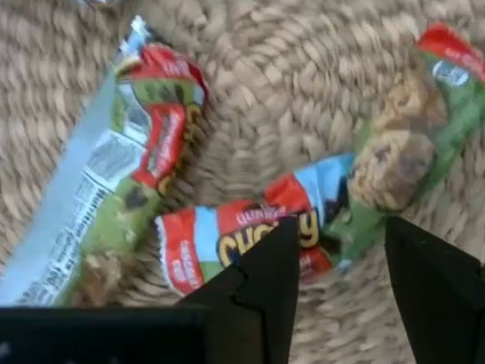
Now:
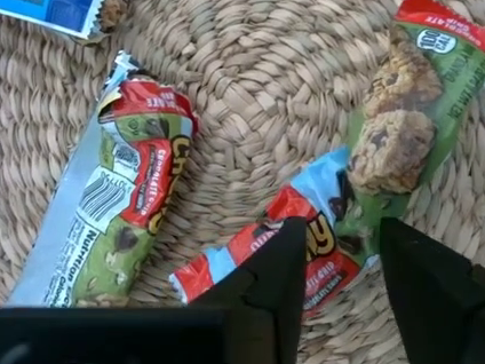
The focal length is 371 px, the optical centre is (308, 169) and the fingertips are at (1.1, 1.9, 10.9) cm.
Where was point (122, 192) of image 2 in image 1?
[132, 155]
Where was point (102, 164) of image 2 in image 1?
[112, 127]
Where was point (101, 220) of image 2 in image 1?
[110, 180]
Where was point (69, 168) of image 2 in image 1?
[77, 130]
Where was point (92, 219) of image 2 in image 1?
[101, 178]
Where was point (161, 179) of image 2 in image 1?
[173, 142]
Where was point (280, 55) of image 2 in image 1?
[289, 32]
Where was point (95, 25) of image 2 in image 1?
out of view
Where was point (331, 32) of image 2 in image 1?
[339, 13]
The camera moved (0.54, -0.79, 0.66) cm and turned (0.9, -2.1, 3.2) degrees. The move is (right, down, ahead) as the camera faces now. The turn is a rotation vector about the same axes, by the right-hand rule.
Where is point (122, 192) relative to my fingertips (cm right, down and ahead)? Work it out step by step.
Same point in image 1: (132, 155)
Lens distortion: small
Without the rotation = (132, 155) rotated by (-0.9, 2.1, -3.2) degrees = (148, 170)
Shift in x = 148 - 122 = 26 px
Pixels from centre = 148 - 308 = -160 px
Depth = (focal length * move right - pixels from centre * move ahead) / shift = (371 * 0.54 - (-160) * 0.66) / 26 = (200.34 - (-105.6)) / 26 = 305.94 / 26 = 11.8 cm
Right of the camera = (x - centre x) * depth / focal length = (122 - 308) * 11.8 / 371 = -5.9 cm
Down from the camera = (y - centre y) * depth / focal length = (192 - 169) * 11.8 / 371 = 0.7 cm
Offset = (right, down, depth) - fingertips = (-5.9, 0.7, 11.8) - (1.1, 1.9, 10.9) = (-7.0, -1.2, 0.9) cm
Between the fingers? no
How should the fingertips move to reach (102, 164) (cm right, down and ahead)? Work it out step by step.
Same point in image 1: (112, 127)
Lens distortion: small
Without the rotation = (112, 127) rotated by (-0.9, 2.1, -3.2) degrees = (128, 144)
Shift in x = 128 - 102 = 26 px
Pixels from centre = 128 - 308 = -180 px
Depth = (focal length * move right - pixels from centre * move ahead) / shift = (371 * 0.54 - (-180) * 0.66) / 26 = (200.34 - (-118.8)) / 26 = 319.14 / 26 = 12.3 cm
Right of the camera = (x - centre x) * depth / focal length = (102 - 308) * 12.3 / 371 = -6.8 cm
Down from the camera = (y - centre y) * depth / focal length = (164 - 169) * 12.3 / 371 = -0.2 cm
Offset = (right, down, depth) - fingertips = (-6.8, -0.2, 12.3) - (1.1, 1.9, 10.9) = (-7.9, -2.1, 1.4) cm
Between the fingers? no
